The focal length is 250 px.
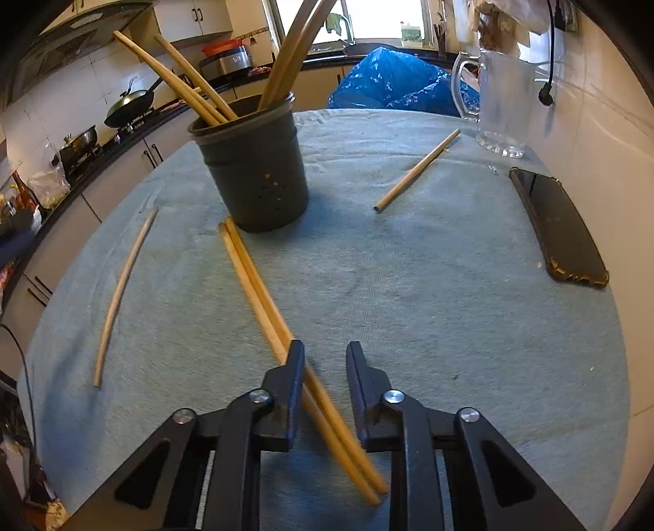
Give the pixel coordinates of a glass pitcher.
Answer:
[498,102]

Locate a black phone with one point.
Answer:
(558, 228)

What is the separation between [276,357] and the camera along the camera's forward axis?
0.448 ft

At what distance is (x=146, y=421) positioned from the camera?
11.7cm

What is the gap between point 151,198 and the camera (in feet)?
1.02

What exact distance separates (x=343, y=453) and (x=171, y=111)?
143.5 cm

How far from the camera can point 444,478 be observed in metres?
0.08

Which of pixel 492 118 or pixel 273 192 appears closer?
pixel 273 192

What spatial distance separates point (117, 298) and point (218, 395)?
0.528 feet

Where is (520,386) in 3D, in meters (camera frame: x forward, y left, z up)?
(0.099, -0.111, -0.058)

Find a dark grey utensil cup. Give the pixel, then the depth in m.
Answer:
(254,172), 0.157 m

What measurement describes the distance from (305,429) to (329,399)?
0.066 feet

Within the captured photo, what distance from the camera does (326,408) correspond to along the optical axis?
4.45 inches

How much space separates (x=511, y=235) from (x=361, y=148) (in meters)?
0.20

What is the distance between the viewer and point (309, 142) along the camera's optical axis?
306 millimetres

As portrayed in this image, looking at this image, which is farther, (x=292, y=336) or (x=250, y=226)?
(x=250, y=226)

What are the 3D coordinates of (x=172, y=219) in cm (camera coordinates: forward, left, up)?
(25.0, 17.5, 7.3)

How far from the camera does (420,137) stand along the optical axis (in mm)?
280

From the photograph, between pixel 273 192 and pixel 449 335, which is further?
pixel 273 192

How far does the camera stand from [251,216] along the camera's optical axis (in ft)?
0.62

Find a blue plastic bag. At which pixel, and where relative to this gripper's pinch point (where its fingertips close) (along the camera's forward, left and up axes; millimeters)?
(396, 82), offset (373, -202, 583)
